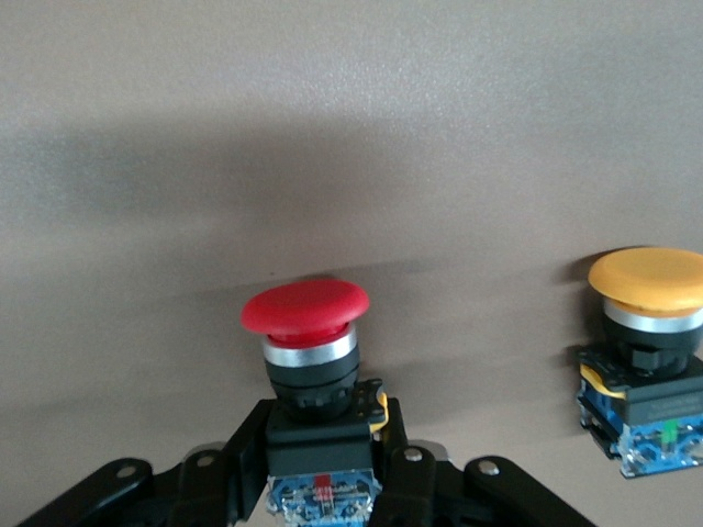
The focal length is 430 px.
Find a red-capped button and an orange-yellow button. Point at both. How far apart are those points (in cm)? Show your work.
Red-capped button: at (305, 313), depth ≈ 11.6 cm
Orange-yellow button: at (648, 279), depth ≈ 13.4 cm
Gap across the image ≈ 10.7 cm
Depth gap = 13.4 − 11.6 = 1.8 cm
Distance = √(gap across the image² + depth gap²) = √(10.7² + 1.8²) = 10.9 cm
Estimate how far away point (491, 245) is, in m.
0.148
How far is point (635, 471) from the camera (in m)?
0.148
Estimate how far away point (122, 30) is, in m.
0.120
